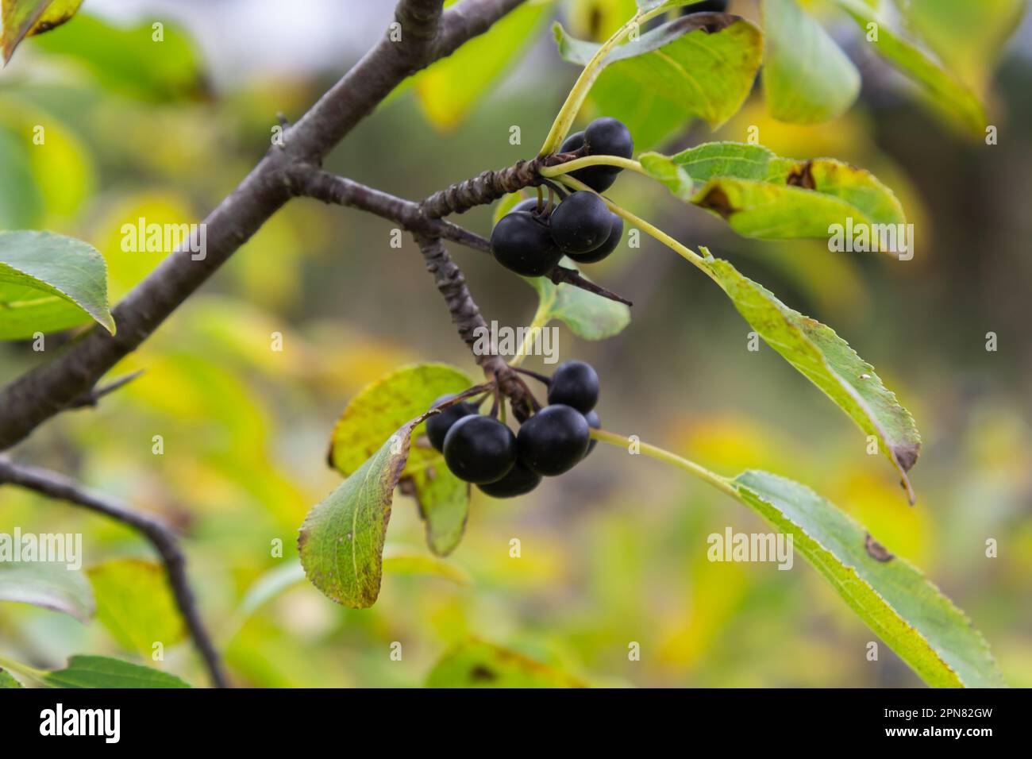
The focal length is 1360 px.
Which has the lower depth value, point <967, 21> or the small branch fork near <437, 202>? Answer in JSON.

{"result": "small branch fork near <437, 202>"}

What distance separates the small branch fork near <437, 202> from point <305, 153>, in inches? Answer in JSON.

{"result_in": 0.9}

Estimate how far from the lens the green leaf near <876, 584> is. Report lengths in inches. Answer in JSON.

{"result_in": 6.3}

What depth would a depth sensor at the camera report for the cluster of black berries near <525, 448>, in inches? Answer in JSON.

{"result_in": 5.9}

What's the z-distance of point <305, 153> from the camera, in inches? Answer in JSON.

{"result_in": 6.3}

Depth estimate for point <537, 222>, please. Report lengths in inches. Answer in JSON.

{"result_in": 5.7}

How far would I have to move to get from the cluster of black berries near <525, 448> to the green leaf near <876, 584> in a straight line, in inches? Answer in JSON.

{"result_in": 1.8}

